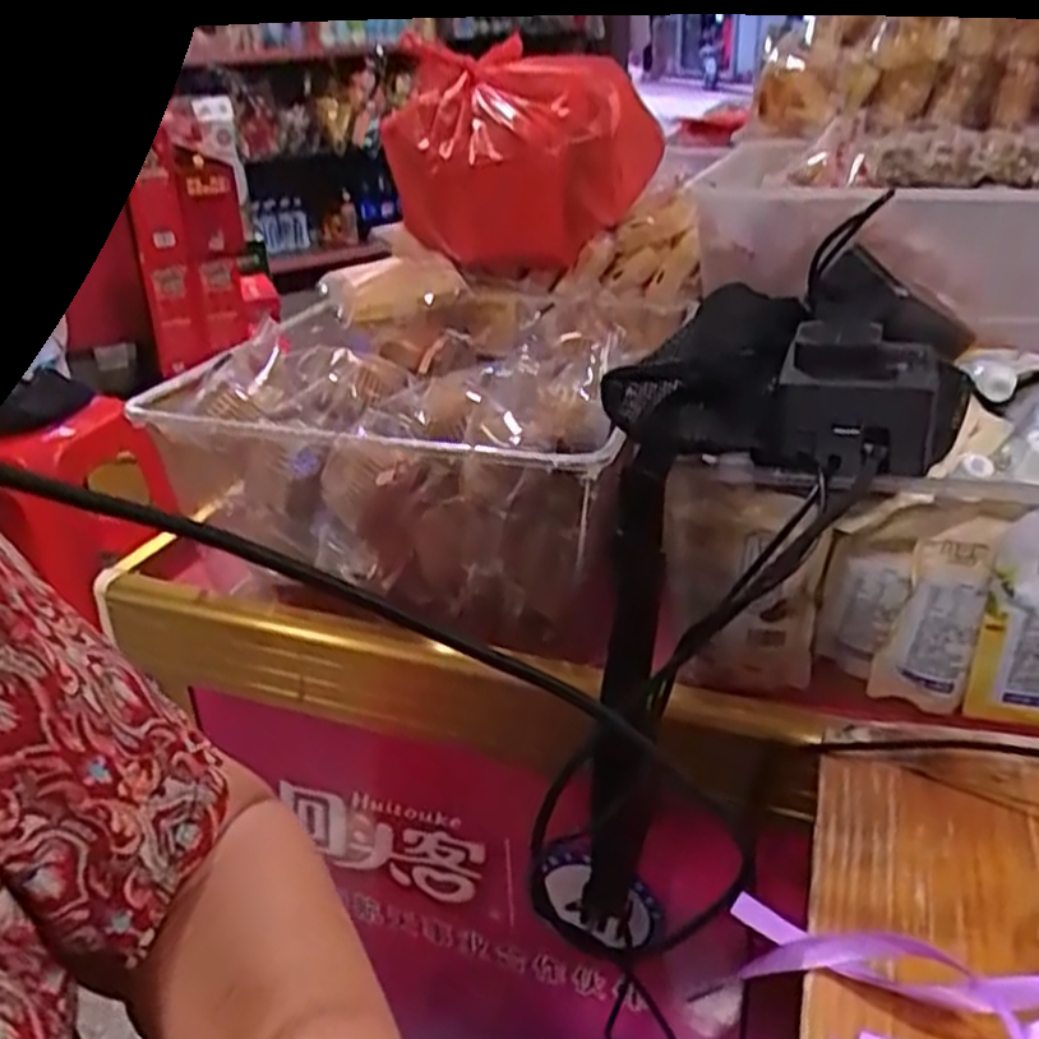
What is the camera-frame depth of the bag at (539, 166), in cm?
76.7
